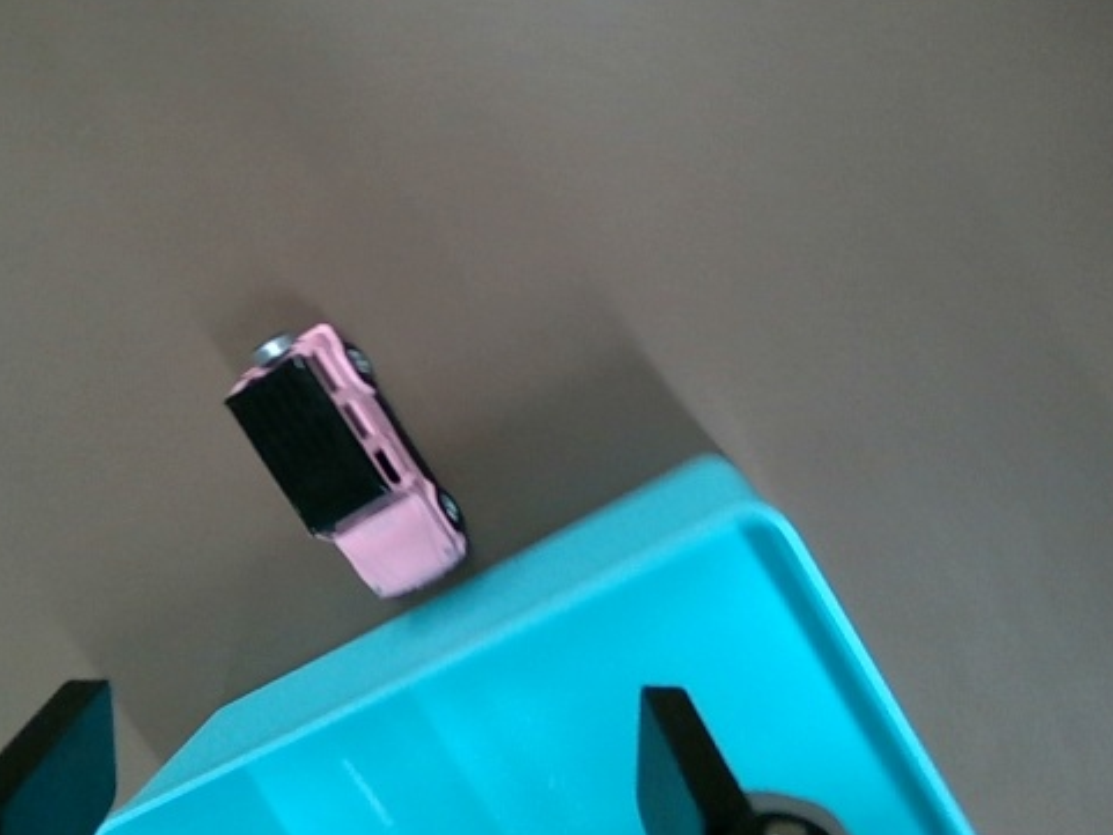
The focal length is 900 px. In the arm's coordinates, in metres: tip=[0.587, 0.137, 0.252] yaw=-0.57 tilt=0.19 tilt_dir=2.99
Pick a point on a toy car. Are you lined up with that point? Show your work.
Toy car: pixel (306, 403)
Spot straight below the gripper: (510, 401)
Error right in the image ≈ -0.081 m
Error up in the image ≈ 0.008 m
Image right, in the arm's axes = (cos(yaw), sin(yaw)) = (cos(-0.57), sin(-0.57)) = (0.842, -0.540)
Image up, in the arm's axes = (-sin(yaw), cos(yaw)) = (0.540, 0.842)
Move = error right * image right + error up * image up = -0.081 * (0.842, -0.540) + 0.008 * (0.540, 0.842) = (-0.064, 0.050) m
New position = tip + move = (0.587, 0.137) + (-0.064, 0.050) = (0.523, 0.187) m
Length of the move = sqrt((-0.064)^2 + 0.050^2) = 0.081 m
Lined up (within 0.02 m)? 0.081 >= 0.02, so no
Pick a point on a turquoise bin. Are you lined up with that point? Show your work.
Turquoise bin: pixel (429, 778)
Spot straight below the gripper: (510, 401)
Error right in the image ≈ -0.041 m
Error up in the image ≈ -0.196 m
Image right, in the arm's axes = (cos(yaw), sin(yaw)) = (cos(-0.57), sin(-0.57)) = (0.842, -0.540)
Image up, in the arm's axes = (-sin(yaw), cos(yaw)) = (0.540, 0.842)
Move = error right * image right + error up * image up = -0.041 * (0.842, -0.540) + (-0.196) * (0.540, 0.842) = (-0.140, -0.143) m
New position = tip + move = (0.587, 0.137) + (-0.140, -0.143) = (0.447, -0.006) m
Length of the move = sqrt((-0.140)^2 + (-0.143)^2) = 0.200 m
Lined up (within 0.02 m)? 0.200 >= 0.02, so no
